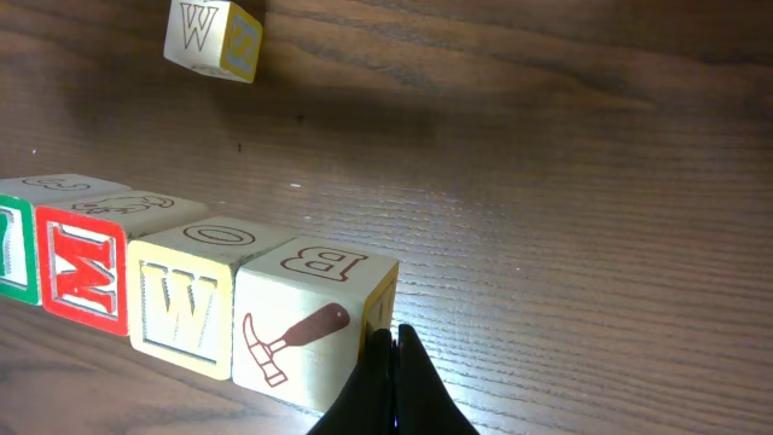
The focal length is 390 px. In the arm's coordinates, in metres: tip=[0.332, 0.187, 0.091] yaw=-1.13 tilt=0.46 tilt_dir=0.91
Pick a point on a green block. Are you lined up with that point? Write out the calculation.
Green block: pixel (19, 288)
Going straight down, the gripper lands at: (427, 282)
Offset right in the image ≈ -0.108 m
Offset up in the image ≈ 0.013 m
Image right, in the arm's axes = (cos(yaw), sin(yaw)) = (cos(-1.13), sin(-1.13)) = (0.427, -0.904)
Image up, in the arm's axes = (-sin(yaw), cos(yaw)) = (0.904, 0.427)
Move = offset right × image right + offset up × image up = -0.108 × (0.427, -0.904) + 0.013 × (0.904, 0.427) = (-0.034, 0.103) m
Target = tip + move = (0.332, 0.187) + (-0.034, 0.103) = (0.298, 0.290) m
Length of the move = √((-0.034)² + 0.103²) = 0.108 m
Lined up (within 0.02 m)? 0.108 ≥ 0.02, so no
